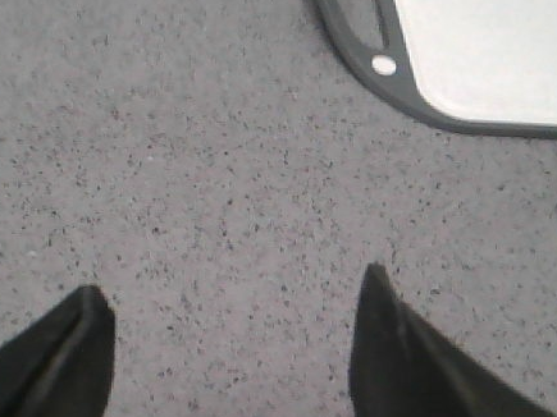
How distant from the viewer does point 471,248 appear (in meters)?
0.322

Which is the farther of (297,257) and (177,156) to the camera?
(177,156)

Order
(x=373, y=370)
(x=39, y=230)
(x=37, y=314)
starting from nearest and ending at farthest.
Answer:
(x=373, y=370)
(x=37, y=314)
(x=39, y=230)

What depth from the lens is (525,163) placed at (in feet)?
1.192

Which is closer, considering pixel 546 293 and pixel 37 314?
pixel 37 314

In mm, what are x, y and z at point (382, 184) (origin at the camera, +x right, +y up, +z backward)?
(55, 13, -338)

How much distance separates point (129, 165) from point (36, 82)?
8.0 cm

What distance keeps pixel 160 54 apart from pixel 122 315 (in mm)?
173

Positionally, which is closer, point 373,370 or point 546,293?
point 373,370

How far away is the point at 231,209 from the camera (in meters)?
0.314

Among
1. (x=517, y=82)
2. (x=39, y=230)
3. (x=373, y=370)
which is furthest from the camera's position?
(x=517, y=82)

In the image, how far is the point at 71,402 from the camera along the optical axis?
0.093m

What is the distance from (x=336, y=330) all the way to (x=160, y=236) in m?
0.093

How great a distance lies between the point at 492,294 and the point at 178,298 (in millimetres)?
149

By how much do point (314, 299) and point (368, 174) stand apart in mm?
85

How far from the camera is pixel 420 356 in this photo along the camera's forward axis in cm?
9.7

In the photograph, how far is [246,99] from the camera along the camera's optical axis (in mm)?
362

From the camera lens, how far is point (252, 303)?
28.5 cm

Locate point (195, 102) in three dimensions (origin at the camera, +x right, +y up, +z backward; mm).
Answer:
(-47, 60, -355)

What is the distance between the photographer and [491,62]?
0.404m

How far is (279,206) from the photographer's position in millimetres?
320

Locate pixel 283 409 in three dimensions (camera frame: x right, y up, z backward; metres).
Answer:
(0.002, -0.082, -0.259)

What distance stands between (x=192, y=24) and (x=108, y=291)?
0.636 feet
